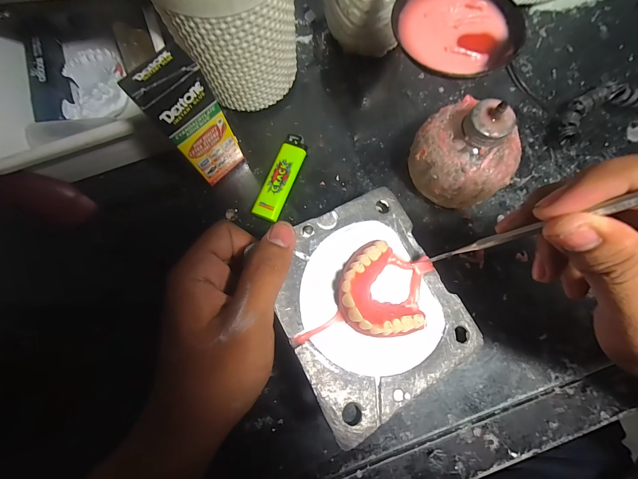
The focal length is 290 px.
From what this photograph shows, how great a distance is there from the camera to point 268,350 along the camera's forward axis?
0.16 metres

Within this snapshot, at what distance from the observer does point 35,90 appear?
0.25 metres

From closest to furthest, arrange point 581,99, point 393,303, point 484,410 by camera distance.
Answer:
1. point 393,303
2. point 484,410
3. point 581,99

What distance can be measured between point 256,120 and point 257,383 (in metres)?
0.22

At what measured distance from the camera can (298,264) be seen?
7.26 inches

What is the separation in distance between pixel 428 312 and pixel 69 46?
0.40 meters

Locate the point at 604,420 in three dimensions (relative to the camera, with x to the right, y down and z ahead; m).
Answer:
(0.212, 0.135, 0.216)

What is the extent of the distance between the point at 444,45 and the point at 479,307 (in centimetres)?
18.7

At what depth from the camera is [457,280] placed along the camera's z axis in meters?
0.24

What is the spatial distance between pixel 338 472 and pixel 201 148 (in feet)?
0.83

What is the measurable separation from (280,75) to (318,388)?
0.770 ft

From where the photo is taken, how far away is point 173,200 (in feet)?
0.83

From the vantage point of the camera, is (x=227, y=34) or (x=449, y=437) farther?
(x=449, y=437)

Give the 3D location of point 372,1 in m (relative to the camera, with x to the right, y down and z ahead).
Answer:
(0.041, -0.182, 0.222)

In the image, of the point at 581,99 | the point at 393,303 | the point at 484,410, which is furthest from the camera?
the point at 581,99

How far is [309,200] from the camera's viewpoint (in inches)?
9.92

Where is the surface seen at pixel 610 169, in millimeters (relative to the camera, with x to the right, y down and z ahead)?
(106, -25, 106)

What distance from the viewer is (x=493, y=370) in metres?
0.22

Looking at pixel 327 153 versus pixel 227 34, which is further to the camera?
pixel 327 153

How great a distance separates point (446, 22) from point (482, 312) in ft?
0.66

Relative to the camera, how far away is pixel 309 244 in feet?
0.62

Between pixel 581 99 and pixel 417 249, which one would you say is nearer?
pixel 417 249

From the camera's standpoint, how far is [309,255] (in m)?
0.19
